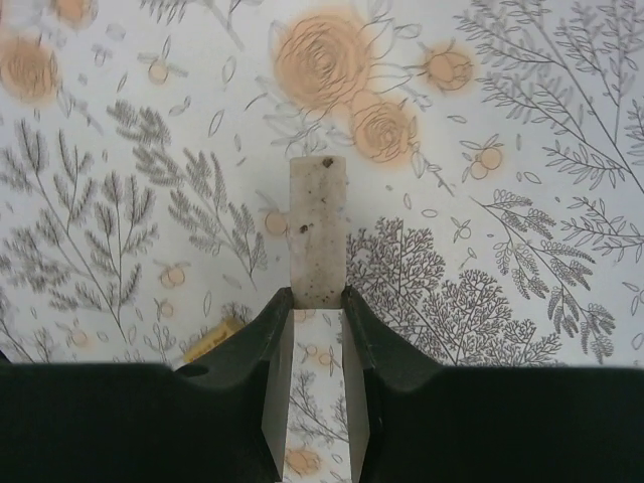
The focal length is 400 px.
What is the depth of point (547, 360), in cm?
20.5
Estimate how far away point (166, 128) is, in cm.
18.9
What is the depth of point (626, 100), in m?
0.175
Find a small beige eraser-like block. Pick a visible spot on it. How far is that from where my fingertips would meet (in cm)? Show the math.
Where the fingertips would meet: at (318, 296), depth ≈ 14.9 cm
Small beige eraser-like block: at (318, 176), depth ≈ 13.7 cm
Forward = object depth - fingertip depth = 13.7 - 14.9 = -1.2 cm
Right of the fingertips ≈ 0.0 cm
Down from the fingertips ≈ -4.3 cm
Total distance = sqrt(forward^2 + right^2 + down^2) = sqrt((-1.2)^2 + 0.0^2 + (-4.3)^2) = 4.5 cm
